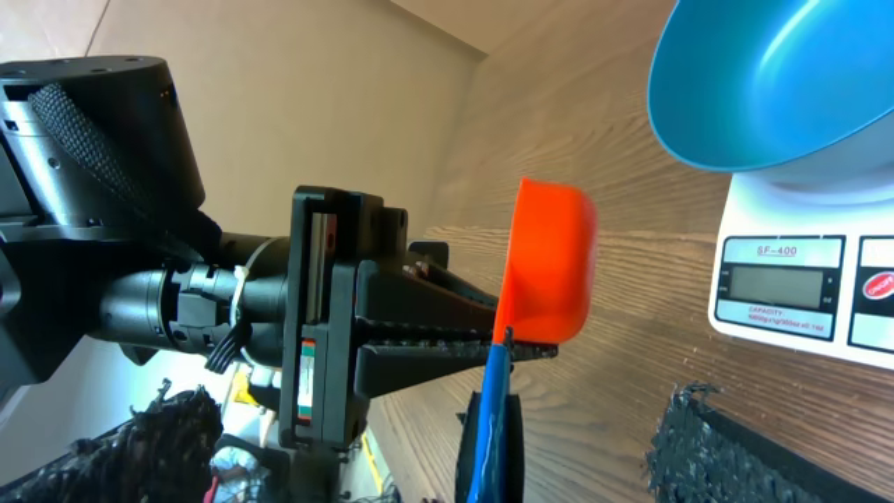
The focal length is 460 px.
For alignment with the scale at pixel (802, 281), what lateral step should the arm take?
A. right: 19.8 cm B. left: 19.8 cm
A
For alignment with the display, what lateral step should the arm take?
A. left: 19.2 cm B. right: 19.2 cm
B
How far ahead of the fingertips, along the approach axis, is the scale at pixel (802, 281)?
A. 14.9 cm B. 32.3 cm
A
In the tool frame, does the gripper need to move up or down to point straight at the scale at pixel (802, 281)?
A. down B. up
A
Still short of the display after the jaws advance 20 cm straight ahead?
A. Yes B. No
B
